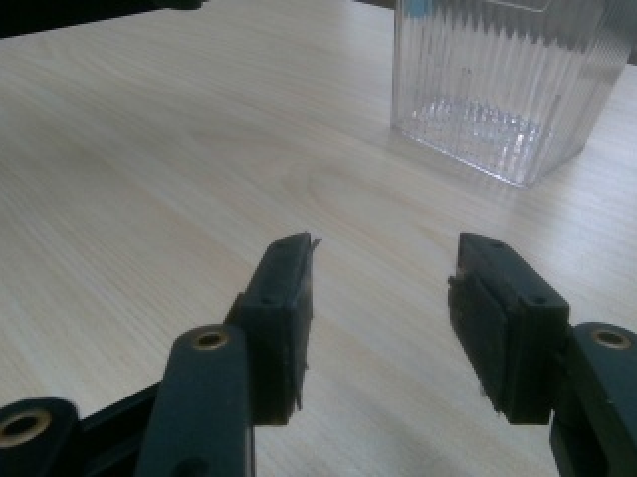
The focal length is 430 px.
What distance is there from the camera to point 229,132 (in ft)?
0.900

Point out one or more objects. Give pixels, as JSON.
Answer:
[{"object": "clear container", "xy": [510, 80]}]

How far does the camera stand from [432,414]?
0.132 m

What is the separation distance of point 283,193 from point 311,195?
14 millimetres

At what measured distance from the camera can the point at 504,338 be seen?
0.239ft

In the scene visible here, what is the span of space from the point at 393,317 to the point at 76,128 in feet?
0.773

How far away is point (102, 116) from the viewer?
29.1 cm

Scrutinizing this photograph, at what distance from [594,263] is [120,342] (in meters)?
0.194

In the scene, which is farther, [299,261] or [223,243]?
[223,243]

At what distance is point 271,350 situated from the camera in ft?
0.238

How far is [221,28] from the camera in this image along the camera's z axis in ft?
1.419

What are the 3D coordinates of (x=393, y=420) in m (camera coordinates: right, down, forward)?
(0.023, 0.056, 0.131)

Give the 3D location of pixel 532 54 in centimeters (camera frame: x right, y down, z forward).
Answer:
(9.5, -8.2, 18.6)

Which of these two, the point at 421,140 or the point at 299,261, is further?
the point at 421,140

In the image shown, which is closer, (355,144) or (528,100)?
(528,100)

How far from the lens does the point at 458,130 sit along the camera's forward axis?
235 mm

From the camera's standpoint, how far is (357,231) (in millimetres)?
200

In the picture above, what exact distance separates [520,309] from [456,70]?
7.18 inches
